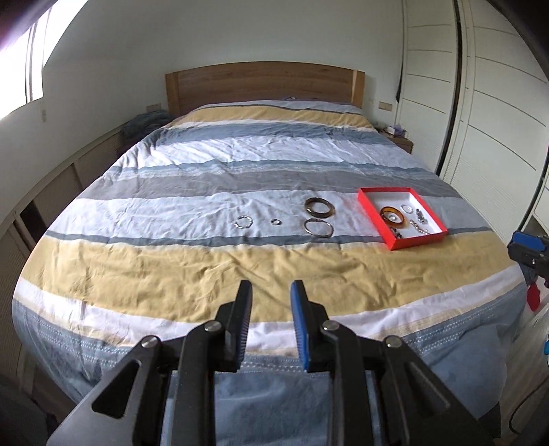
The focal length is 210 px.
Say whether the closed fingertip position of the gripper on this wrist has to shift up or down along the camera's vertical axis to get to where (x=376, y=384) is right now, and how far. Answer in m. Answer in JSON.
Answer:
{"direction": "down", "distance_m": 0.022}

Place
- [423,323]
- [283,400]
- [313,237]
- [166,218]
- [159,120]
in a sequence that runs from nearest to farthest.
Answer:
[283,400], [423,323], [313,237], [166,218], [159,120]

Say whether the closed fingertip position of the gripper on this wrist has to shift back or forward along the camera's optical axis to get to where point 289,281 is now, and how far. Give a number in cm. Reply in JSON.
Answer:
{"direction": "forward", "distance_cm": 23.4}

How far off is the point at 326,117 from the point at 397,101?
43.99 inches

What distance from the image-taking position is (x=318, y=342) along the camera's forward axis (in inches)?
2.88

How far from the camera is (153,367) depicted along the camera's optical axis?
0.053 m

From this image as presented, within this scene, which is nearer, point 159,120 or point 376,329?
point 376,329

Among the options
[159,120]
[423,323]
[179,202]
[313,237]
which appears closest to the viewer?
[423,323]

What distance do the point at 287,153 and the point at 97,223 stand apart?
754mm

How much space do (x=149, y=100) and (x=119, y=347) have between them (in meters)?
2.180

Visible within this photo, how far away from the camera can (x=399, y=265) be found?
1.270 feet

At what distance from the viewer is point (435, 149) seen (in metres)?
1.323

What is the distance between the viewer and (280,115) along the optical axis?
136.8 centimetres

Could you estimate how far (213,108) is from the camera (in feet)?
4.520

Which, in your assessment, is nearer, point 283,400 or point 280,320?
point 283,400

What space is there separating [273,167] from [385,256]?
1.610 ft

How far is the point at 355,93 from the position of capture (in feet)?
5.216

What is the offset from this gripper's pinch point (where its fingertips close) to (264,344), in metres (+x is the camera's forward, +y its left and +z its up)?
(0.146, 0.010, -0.131)

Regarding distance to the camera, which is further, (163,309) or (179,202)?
(179,202)

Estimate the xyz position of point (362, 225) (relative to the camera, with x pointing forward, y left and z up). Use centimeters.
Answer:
(48.8, -22.5, 1.4)

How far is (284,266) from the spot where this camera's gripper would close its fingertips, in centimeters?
26.0

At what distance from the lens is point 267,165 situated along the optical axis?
2.427 ft

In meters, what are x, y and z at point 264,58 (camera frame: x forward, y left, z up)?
(1.402, 0.068, 1.533)

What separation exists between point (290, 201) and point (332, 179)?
208 mm

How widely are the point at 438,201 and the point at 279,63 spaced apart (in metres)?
1.694

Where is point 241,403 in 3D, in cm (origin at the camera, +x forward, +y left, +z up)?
(18.2, 3.5, -20.1)

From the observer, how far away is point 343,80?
1.524 meters
